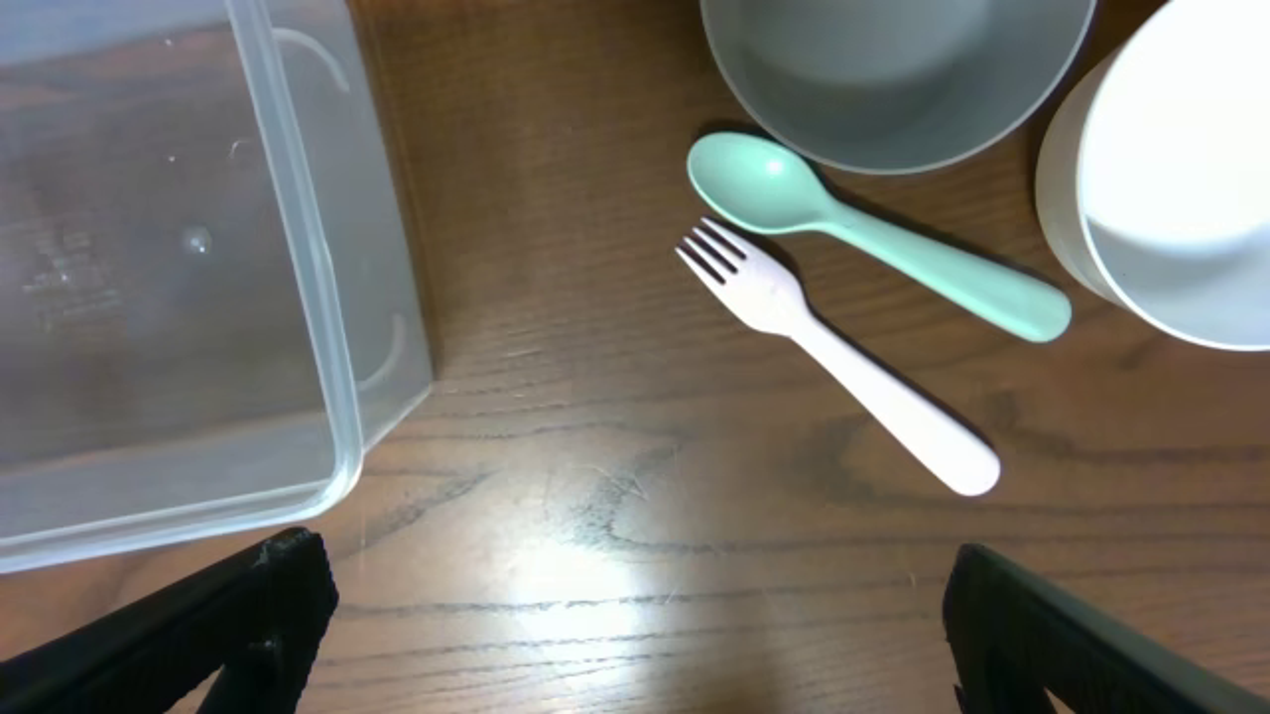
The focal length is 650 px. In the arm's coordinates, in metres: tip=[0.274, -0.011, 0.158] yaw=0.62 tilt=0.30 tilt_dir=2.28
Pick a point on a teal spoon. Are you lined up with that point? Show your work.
Teal spoon: at (757, 181)
Spot straight below the gripper: (643, 387)
Error right in the image ≈ 0.042 m
Error up in the image ≈ 0.081 m
Image right, in the arm's axes = (cos(yaw), sin(yaw)) = (cos(0.62), sin(0.62)) = (0.814, 0.581)
Image up, in the arm's axes = (-sin(yaw), cos(yaw)) = (-0.581, 0.814)
Move = error right × image right + error up × image up = 0.042 × (0.814, 0.581) + 0.081 × (-0.581, 0.814) = (-0.013, 0.090) m
Goal = tip + move = (0.274, -0.011) + (-0.013, 0.090) = (0.261, 0.079) m
Length of the move = √((-0.013)² + 0.090²) = 0.091 m
Lined up (within 0.02 m)? 0.091 ≥ 0.02, so no
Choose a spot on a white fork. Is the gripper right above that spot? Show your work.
White fork: at (751, 284)
Spot straight below the gripper: (643, 387)
Error right in the image ≈ 0.041 m
Error up in the image ≈ 0.042 m
Image right, in the arm's axes = (cos(yaw), sin(yaw)) = (cos(0.62), sin(0.62)) = (0.814, 0.581)
Image up, in the arm's axes = (-sin(yaw), cos(yaw)) = (-0.581, 0.814)
Move = error right × image right + error up × image up = 0.041 × (0.814, 0.581) + 0.042 × (-0.581, 0.814) = (0.009, 0.058) m
Goal = tip + move = (0.274, -0.011) + (0.009, 0.058) = (0.283, 0.047) m
Length of the move = √(0.009² + 0.058²) = 0.059 m
Lined up (within 0.02 m)? 0.059 ≥ 0.02, so no
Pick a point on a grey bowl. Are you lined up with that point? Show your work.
Grey bowl: at (888, 82)
Spot straight below the gripper: (643, 387)
Error right in the image ≈ 0.091 m
Error up in the image ≈ 0.118 m
Image right, in the arm's axes = (cos(yaw), sin(yaw)) = (cos(0.62), sin(0.62)) = (0.814, 0.581)
Image up, in the arm's axes = (-sin(yaw), cos(yaw)) = (-0.581, 0.814)
Move = error right × image right + error up × image up = 0.091 × (0.814, 0.581) + 0.118 × (-0.581, 0.814) = (0.006, 0.149) m
Goal = tip + move = (0.274, -0.011) + (0.006, 0.149) = (0.280, 0.138) m
Length of the move = √(0.006² + 0.149²) = 0.149 m
Lined up (within 0.02 m)? 0.149 ≥ 0.02, so no
